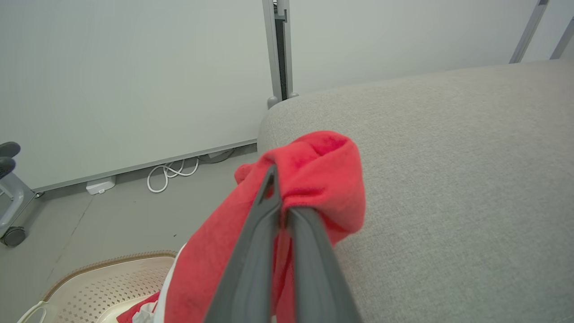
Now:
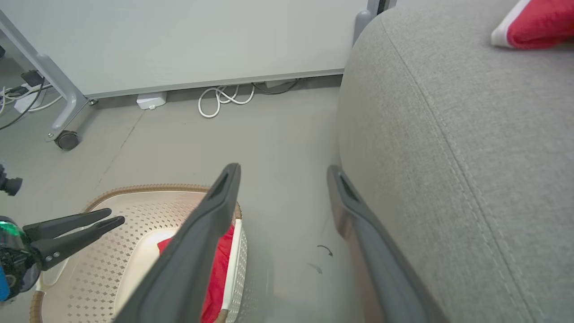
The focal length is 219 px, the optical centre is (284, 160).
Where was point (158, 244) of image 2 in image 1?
[118, 318]
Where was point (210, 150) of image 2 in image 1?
[161, 221]
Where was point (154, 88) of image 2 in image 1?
[102, 174]
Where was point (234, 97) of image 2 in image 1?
[180, 170]
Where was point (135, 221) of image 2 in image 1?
[93, 300]
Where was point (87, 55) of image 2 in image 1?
[37, 154]
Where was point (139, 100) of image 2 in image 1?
[88, 187]
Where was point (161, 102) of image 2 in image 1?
[111, 185]
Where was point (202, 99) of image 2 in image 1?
[150, 177]
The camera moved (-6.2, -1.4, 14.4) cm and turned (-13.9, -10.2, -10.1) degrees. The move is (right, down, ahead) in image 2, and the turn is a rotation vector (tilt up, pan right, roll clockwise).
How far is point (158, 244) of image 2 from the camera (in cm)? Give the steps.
Same point in image 1: (118, 318)
Lens distortion: too large to triangulate
Estimated depth ≈ 45.6 cm
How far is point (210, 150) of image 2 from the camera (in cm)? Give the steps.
Same point in image 1: (161, 221)
Lens distortion: small
With the camera's turn undone = (161, 221) rotated by (13.9, 10.2, 10.1) degrees = (207, 147)
Disparity in x = 207 − 210 = -3 px, too small to triangulate
Estimated depth ≈ 63.7 cm
